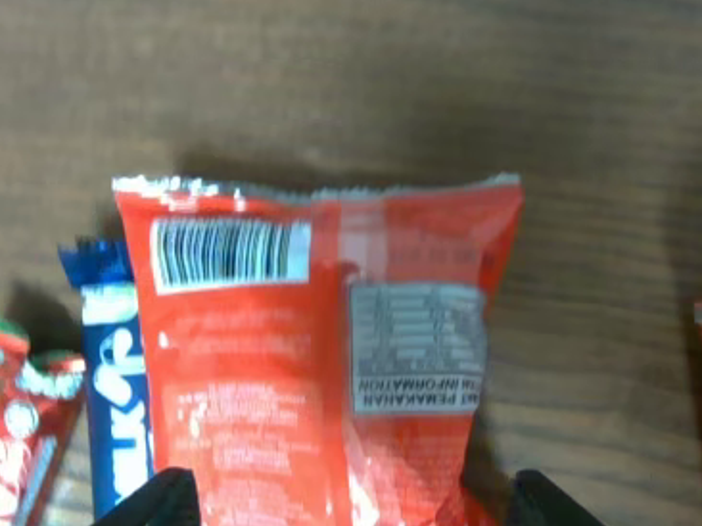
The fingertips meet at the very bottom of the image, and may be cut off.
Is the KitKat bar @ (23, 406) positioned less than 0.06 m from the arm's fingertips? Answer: No
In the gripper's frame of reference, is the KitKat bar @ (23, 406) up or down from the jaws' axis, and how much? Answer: 0.044 m down
